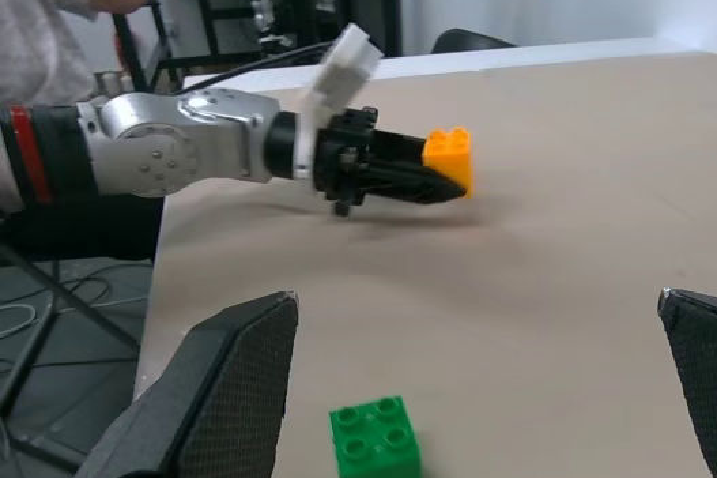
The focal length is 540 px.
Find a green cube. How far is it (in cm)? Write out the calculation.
Position in the image: (373, 436)
Edges: (337, 469), (419, 454)
Span in the image = √((419 − 337)² + (469 − 454)²) = 83 px
Physical span ≈ 3.0 cm
Distance = focal length × physical span / span in the image = 540 × 3.0 / 83 = 19.5 cm
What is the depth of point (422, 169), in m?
0.362
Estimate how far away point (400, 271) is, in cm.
35.0
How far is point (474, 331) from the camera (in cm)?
30.3
